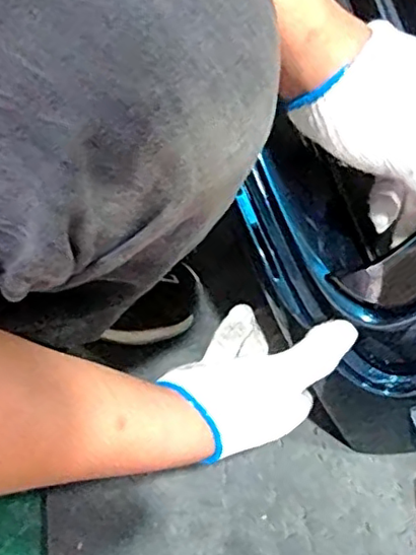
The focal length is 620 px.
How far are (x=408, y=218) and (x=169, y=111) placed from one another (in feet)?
0.81

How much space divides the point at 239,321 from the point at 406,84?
0.722ft

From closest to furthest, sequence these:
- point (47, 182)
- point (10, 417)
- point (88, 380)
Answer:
point (47, 182)
point (10, 417)
point (88, 380)

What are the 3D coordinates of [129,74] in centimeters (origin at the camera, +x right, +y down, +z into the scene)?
(-2.5, -6.5, 21.8)

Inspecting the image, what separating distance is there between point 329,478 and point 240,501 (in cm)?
8.2

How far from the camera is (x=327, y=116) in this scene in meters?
0.36

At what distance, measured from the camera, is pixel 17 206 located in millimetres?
253

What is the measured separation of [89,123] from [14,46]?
32 millimetres

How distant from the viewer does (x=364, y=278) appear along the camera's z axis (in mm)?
452

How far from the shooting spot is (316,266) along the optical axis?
0.44m

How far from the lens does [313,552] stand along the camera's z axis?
50.4 cm

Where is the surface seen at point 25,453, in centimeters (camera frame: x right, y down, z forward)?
(-8.8, 8.5, 29.6)

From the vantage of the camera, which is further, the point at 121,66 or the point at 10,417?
the point at 10,417

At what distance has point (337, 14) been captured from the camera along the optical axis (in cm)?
36.0

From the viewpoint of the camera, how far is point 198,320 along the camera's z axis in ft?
2.03

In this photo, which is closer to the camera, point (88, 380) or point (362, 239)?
point (88, 380)

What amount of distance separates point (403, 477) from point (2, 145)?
0.44 meters

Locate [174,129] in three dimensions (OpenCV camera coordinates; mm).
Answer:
(-12, -52, 235)

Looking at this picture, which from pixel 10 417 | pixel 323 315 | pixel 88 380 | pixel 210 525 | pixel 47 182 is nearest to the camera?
pixel 47 182

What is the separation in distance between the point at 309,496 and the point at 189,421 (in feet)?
0.66

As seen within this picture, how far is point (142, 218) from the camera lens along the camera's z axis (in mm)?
286

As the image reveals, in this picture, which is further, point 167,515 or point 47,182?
point 167,515

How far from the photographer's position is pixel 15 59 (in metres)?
0.22
